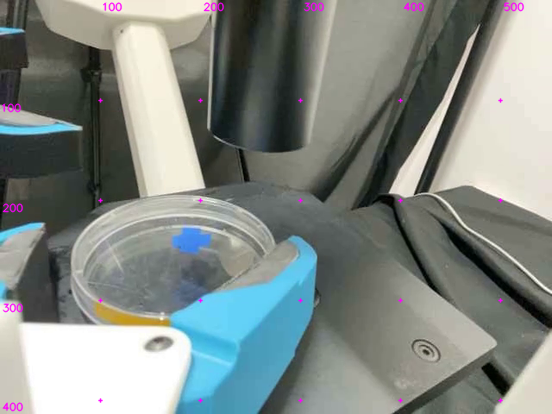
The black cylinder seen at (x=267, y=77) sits 14 centimetres from the camera.
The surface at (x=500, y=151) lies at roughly 72 centimetres from the camera.
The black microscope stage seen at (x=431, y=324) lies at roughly 19 centimetres from the camera.
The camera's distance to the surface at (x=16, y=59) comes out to 29 centimetres.
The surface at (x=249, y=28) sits 13 centimetres from the camera.
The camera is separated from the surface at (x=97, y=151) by 76 centimetres.
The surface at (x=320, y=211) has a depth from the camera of 27 centimetres.
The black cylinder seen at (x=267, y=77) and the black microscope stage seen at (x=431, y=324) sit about 14 centimetres from each other.
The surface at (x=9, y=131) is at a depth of 19 centimetres.
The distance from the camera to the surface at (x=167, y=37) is 32 centimetres.
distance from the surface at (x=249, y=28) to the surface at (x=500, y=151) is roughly 73 centimetres
